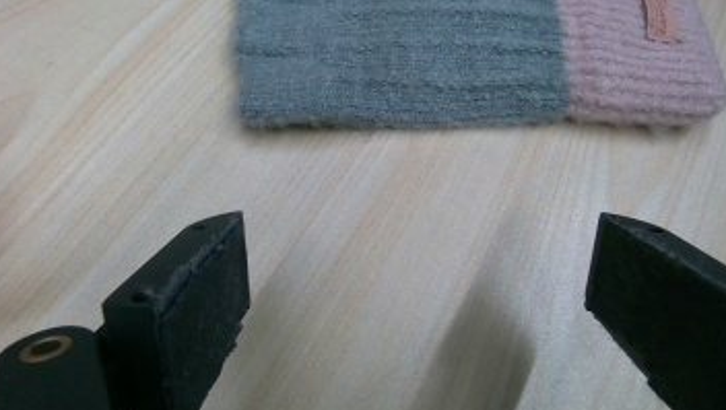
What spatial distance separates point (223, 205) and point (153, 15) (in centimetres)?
7.4

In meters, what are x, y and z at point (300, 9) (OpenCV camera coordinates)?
(-0.020, -0.062, 0.143)

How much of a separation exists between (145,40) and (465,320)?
0.421 feet

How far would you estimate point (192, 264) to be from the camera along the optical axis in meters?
0.069

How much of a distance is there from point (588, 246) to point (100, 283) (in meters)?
0.131

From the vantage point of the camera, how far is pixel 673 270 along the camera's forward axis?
0.070 metres

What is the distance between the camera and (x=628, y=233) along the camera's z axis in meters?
0.080

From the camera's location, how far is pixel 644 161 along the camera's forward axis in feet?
0.463

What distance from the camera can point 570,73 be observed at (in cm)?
13.7

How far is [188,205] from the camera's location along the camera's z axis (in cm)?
12.1

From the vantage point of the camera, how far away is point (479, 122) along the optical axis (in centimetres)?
13.9

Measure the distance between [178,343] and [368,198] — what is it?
0.072 meters

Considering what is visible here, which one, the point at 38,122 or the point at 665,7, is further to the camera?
the point at 665,7

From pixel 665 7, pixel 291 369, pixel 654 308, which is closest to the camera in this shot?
pixel 654 308

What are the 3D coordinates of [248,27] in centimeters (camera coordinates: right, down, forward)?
(-3.5, -5.4, 13.8)

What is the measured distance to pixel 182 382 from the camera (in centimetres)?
6.5

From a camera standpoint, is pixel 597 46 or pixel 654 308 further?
pixel 597 46

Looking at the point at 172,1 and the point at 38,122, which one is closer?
the point at 38,122

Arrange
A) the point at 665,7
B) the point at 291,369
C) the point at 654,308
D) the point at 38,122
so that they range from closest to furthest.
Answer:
the point at 654,308
the point at 291,369
the point at 38,122
the point at 665,7

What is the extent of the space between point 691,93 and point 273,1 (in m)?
0.136

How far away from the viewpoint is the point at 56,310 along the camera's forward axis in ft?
0.350

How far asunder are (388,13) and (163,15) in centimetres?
7.3

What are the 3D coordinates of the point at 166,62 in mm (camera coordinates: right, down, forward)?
(-61, -44, 140)
